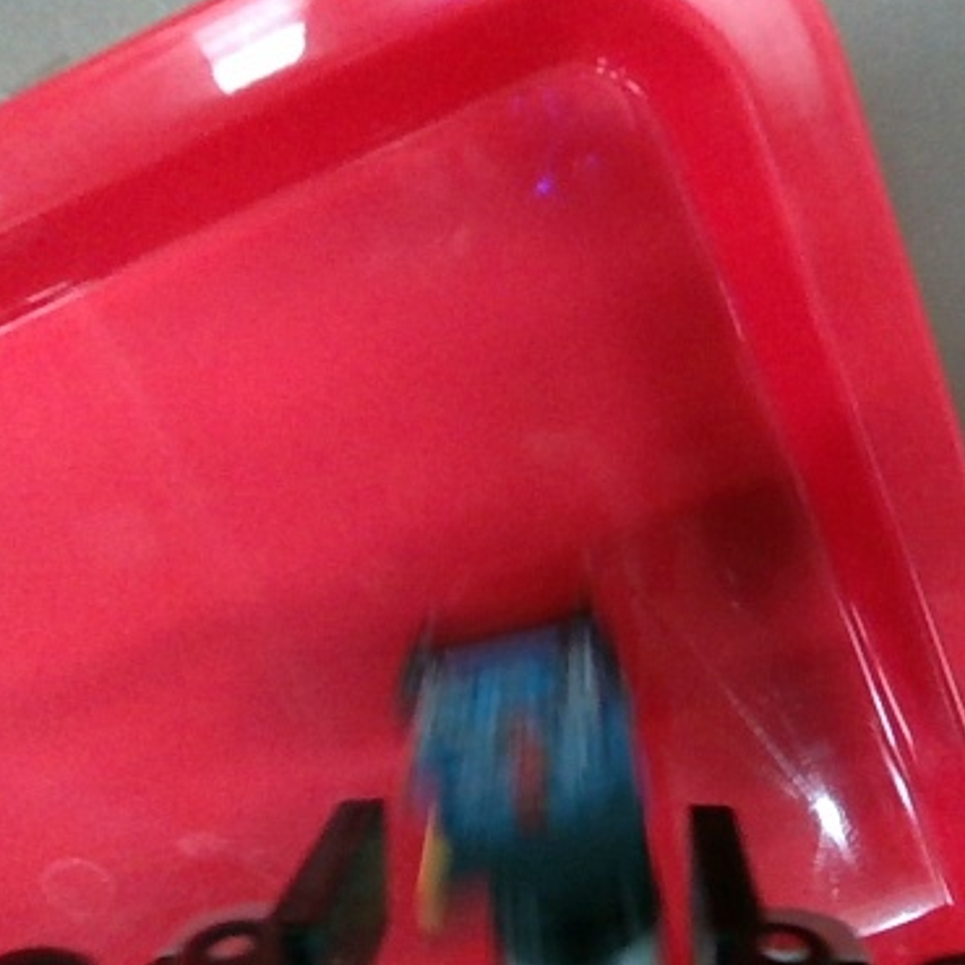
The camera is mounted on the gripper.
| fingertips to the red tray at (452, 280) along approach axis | 1 centimeter |
